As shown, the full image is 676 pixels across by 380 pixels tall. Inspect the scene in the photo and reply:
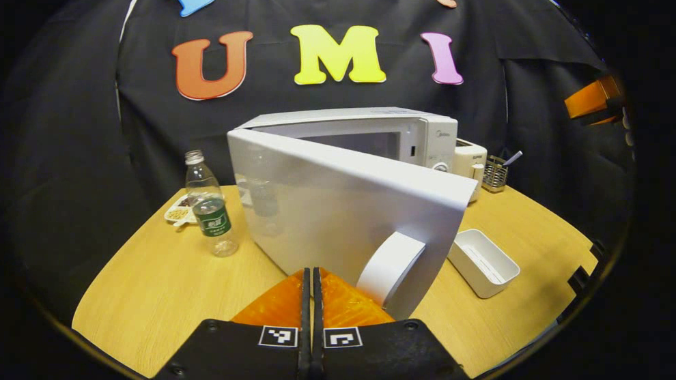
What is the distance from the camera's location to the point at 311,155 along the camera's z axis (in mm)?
163

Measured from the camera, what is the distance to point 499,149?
82.2cm

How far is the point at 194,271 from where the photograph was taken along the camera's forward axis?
29.2cm

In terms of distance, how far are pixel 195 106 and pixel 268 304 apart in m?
0.737

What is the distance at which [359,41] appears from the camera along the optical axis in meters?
0.626

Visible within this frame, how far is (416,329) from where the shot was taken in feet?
0.223

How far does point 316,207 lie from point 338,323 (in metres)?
0.110

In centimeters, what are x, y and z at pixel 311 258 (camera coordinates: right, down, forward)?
(-2.6, 8.1, 21.5)

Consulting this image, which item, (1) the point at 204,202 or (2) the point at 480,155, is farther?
(2) the point at 480,155

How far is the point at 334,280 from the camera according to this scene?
127 millimetres

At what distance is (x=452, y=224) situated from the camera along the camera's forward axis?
0.102m

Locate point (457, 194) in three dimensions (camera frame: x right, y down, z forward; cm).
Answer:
(6.1, 0.4, 10.0)

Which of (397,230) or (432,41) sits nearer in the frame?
(397,230)

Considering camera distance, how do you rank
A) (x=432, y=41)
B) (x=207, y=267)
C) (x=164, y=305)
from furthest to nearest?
(x=432, y=41) → (x=207, y=267) → (x=164, y=305)

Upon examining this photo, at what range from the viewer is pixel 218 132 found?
2.018 feet

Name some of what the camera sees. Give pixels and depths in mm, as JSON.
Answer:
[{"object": "green label", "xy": [210, 205], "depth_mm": 301}, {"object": "curved white handle", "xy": [389, 265], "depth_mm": 113}]

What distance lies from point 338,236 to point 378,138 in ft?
1.019

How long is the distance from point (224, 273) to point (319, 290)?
27.4 centimetres
